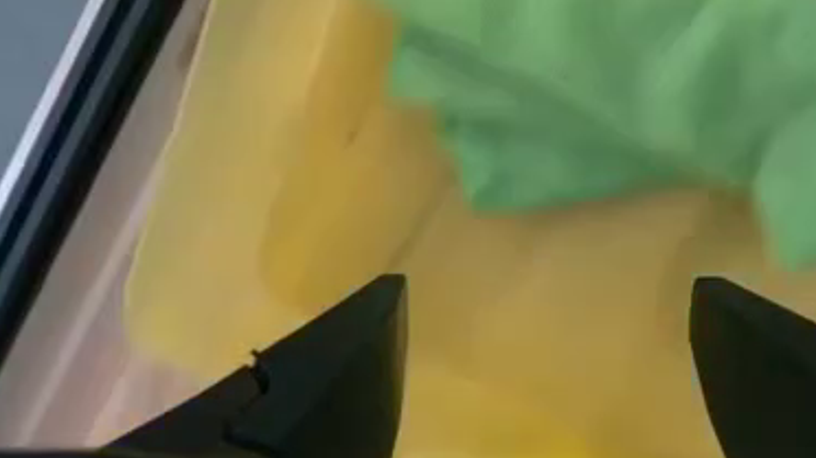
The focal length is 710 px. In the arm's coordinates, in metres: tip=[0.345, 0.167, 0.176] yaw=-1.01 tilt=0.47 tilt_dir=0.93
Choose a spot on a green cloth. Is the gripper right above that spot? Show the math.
Green cloth: at (628, 66)
Where the gripper would land: (592, 268)
Gap right in the image ≈ 0.014 m
Gap up in the image ≈ 0.067 m
Image right, in the arm's axes = (cos(yaw), sin(yaw)) = (cos(-1.01), sin(-1.01)) = (0.532, -0.847)
Image up, in the arm's axes = (-sin(yaw), cos(yaw)) = (0.847, 0.532)
Move = gap right × image right + gap up × image up = 0.014 × (0.532, -0.847) + 0.067 × (0.847, 0.532) = (0.064, 0.024) m
Goal = tip + move = (0.345, 0.167) + (0.064, 0.024) = (0.409, 0.191) m
Distance to move = √(0.064² + 0.024²) = 0.068 m
Lined up (within 0.02 m)? 0.068 ≥ 0.02, so no
